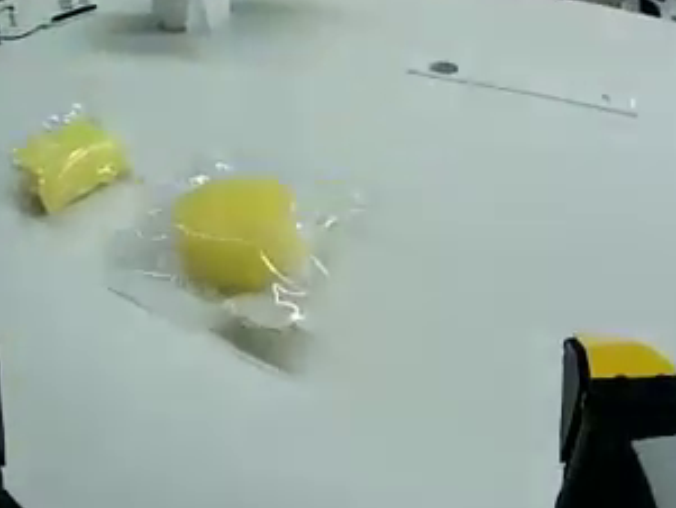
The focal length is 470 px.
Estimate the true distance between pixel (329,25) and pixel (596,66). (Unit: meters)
Roughly 0.429 m.
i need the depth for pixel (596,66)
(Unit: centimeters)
I'd say 57.0 cm.
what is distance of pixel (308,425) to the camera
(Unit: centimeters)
Close to 23.0 cm.
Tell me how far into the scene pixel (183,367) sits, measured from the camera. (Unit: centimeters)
Somewhere near 25.3 cm.
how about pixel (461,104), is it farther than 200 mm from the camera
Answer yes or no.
Yes
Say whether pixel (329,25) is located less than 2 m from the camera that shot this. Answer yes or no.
Yes
